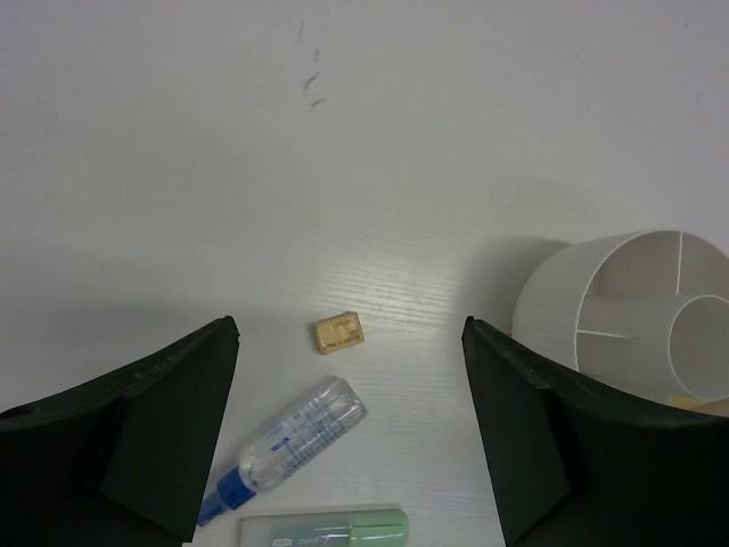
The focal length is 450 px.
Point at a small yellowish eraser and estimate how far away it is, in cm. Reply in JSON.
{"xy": [337, 333], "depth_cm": 31.5}
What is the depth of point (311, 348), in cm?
32.1
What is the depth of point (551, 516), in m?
0.081
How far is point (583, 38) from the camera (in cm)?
38.9
